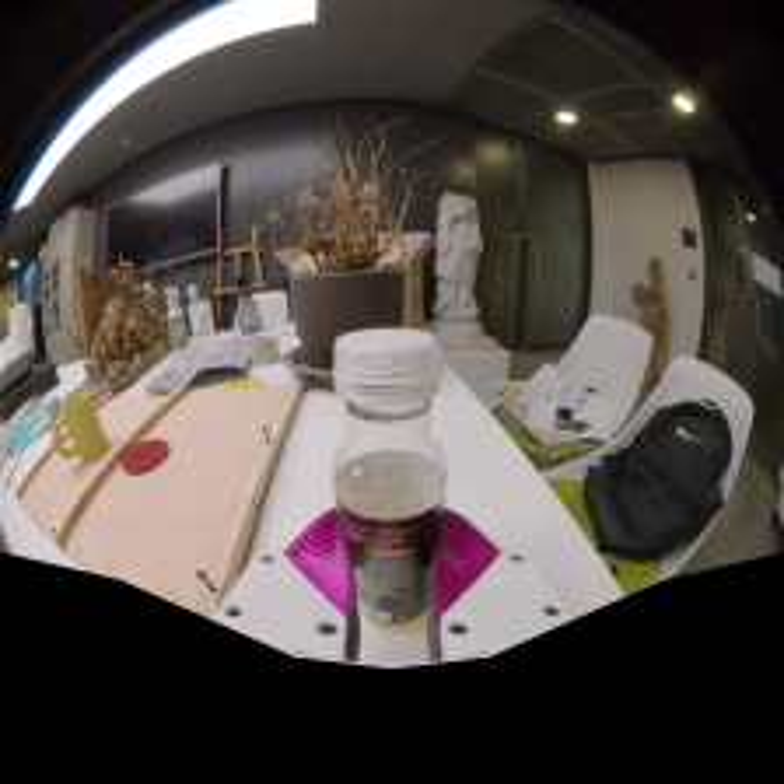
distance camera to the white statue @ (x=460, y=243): 2.06m
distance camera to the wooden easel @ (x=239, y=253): 2.17m
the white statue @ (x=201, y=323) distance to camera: 2.02m
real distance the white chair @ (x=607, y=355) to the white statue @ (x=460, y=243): 1.48m
